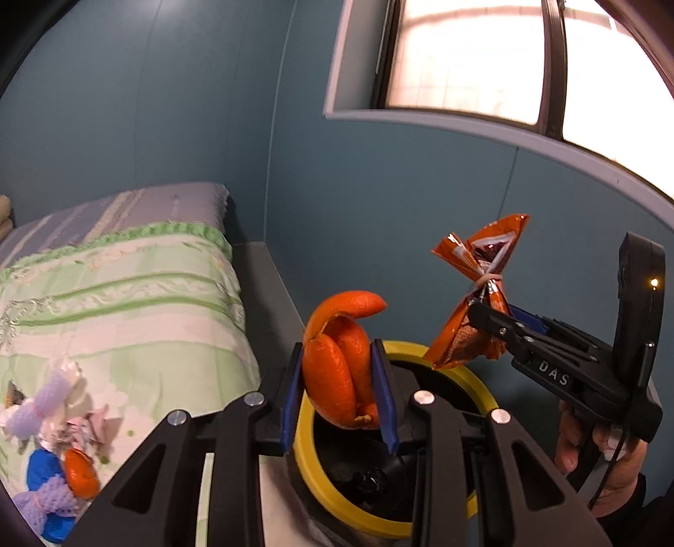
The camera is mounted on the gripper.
What's the range from the camera to point (305,228)? Round it.
99 cm
How much distance separates the camera from point (488,354)? Round it.
18 cm
distance camera point (216,82)
Round it.
101 cm
Need depth of point (169,195) from the camera. Round it.
104 cm
Less than 250 cm from the camera: is that where point (220,161) is?
yes
Along the viewing direction, how far away is point (140,346)? Round it.
29 cm
